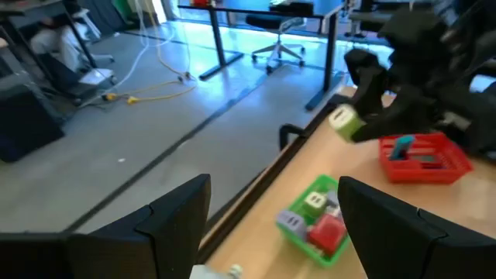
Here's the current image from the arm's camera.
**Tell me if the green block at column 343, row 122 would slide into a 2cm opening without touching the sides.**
no

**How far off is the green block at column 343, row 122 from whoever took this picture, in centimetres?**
29.3cm.

